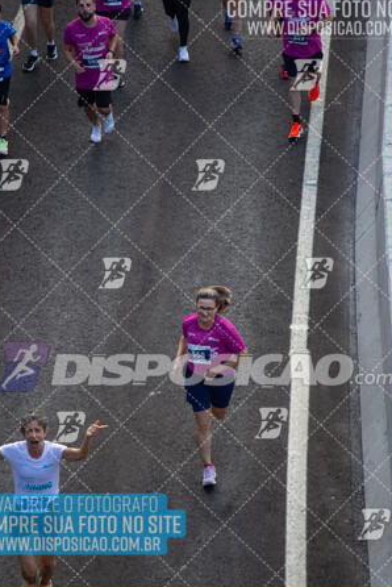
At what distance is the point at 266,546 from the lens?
33.0ft

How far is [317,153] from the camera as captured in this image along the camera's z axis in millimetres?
15097

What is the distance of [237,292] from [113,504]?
131 inches

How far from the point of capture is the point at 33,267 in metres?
13.4

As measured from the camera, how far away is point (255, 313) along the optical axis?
495 inches

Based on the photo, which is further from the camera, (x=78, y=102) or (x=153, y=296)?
(x=78, y=102)

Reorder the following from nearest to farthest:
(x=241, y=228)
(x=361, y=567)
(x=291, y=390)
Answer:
(x=361, y=567), (x=291, y=390), (x=241, y=228)

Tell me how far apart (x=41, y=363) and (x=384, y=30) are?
7.91 metres

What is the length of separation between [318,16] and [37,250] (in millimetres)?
4816

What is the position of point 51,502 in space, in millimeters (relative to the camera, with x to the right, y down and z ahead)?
(-1197, 1733, 9401)

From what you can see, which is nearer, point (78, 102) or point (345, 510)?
point (345, 510)

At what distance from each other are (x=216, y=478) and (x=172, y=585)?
1313mm

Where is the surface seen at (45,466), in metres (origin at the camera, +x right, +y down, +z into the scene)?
(-1.23, 1.41, 9.25)

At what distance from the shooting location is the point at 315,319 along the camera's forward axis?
12506 millimetres

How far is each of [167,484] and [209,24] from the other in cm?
939

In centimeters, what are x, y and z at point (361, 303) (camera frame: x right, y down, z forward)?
(184, 11, 1259)

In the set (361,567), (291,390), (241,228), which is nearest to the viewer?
(361,567)

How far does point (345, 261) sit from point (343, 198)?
1.30 m

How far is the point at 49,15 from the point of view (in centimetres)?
1676

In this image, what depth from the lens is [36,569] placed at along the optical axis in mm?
9486

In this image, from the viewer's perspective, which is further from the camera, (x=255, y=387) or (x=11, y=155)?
(x=11, y=155)

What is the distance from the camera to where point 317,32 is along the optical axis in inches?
586

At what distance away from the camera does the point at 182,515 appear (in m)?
10.4
